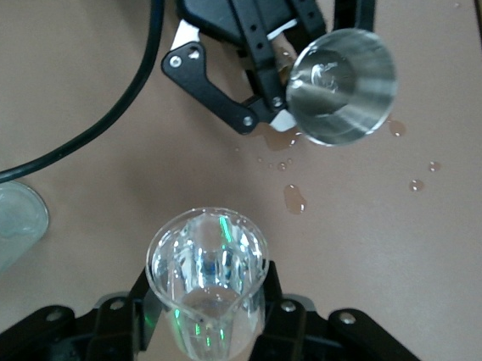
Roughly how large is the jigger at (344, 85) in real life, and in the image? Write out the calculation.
Physical size ≈ 5.0 cm
Endpoints: (290, 113), (393, 61)
Size in the image = √((393 - 290)² + (113 - 61)²) = 115 px
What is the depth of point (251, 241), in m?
0.149
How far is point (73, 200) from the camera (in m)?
0.317
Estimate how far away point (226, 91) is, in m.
0.277
